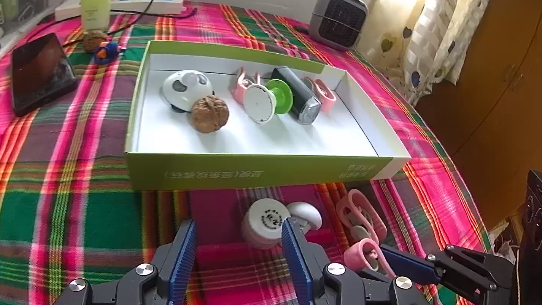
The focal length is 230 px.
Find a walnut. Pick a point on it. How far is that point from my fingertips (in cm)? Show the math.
Where the fingertips would meet: pixel (238, 225), depth: about 13.1 cm
Walnut: pixel (208, 112), depth: about 16.6 cm
Ahead = object depth - fingertip depth = 16.6 - 13.1 = 3.5 cm
Right of the fingertips: about -2.2 cm
Down from the fingertips: about -7.3 cm
Distance = sqrt(ahead^2 + right^2 + down^2) = sqrt(3.5^2 + (-2.2)^2 + (-7.3)^2) = 8.4 cm
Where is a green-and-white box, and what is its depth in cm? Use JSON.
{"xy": [350, 143], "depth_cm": 22.3}
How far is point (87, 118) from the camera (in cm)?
16.0
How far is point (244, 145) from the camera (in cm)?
18.3
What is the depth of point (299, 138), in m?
0.205
